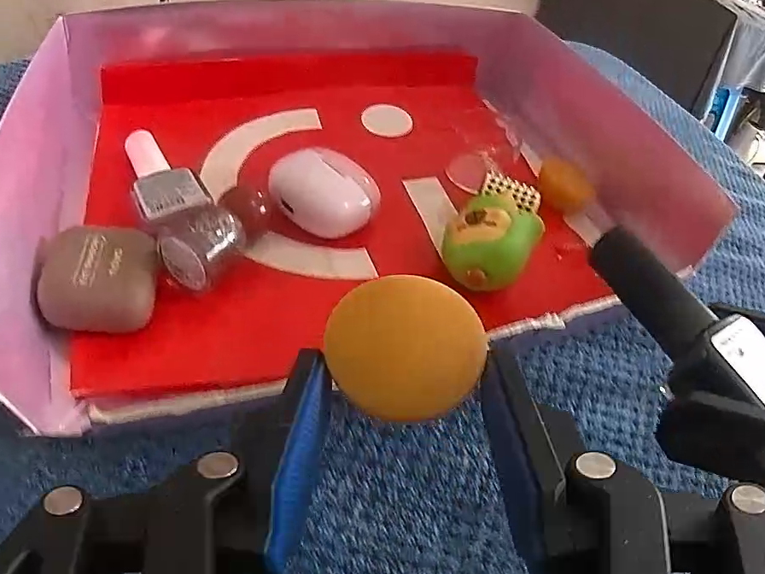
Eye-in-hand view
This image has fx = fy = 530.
Should the camera pan left to bring the pink tray at (4, 232) to the centre of the shot? Answer: yes
Pushing the pink tray at (4, 232) rightward: does that bring it nearer the image centre? Answer: yes
